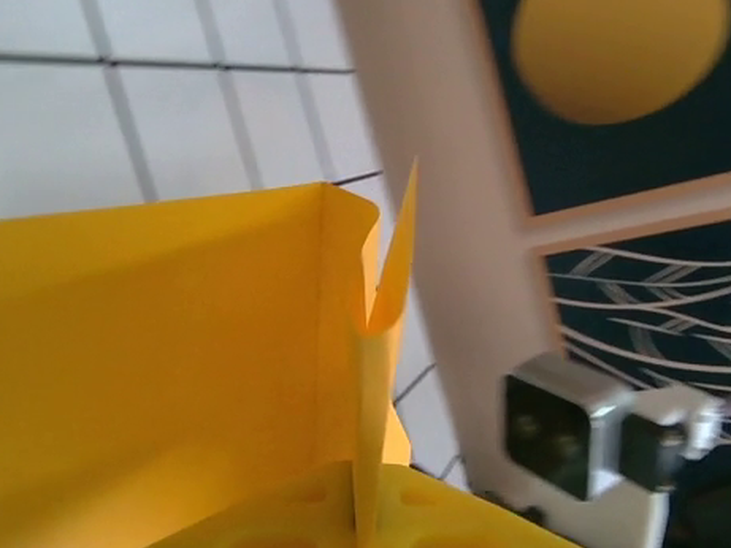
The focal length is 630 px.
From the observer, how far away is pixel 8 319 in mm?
101

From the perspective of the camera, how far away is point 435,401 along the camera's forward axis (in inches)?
24.91

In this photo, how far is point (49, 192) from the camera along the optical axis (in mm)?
307

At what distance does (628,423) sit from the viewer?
21.4 centimetres

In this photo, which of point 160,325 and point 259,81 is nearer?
point 160,325

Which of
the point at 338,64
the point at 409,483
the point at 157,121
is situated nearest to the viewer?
the point at 409,483

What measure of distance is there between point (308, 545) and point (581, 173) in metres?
0.608

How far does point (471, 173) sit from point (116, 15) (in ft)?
1.309

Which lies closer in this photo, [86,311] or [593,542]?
[86,311]

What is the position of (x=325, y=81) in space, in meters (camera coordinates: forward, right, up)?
(0.557, -0.035, 0.172)

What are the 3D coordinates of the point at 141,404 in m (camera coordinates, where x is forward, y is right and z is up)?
(0.121, -0.043, -0.025)

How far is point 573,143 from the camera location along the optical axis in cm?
61.7

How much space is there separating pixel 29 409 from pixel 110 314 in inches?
0.81

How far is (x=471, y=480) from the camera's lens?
0.710 meters

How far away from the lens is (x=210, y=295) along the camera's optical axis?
0.126 metres

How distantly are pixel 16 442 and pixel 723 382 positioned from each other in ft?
2.130

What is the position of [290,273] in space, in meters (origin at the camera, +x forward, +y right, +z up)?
(0.138, -0.016, 0.000)

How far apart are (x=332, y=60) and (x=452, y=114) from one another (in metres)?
0.150

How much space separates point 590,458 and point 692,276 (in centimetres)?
45.4

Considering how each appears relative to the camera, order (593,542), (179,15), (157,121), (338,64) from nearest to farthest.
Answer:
(593,542)
(157,121)
(179,15)
(338,64)

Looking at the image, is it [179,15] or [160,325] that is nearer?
[160,325]

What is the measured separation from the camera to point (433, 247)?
698mm

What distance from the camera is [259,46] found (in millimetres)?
479
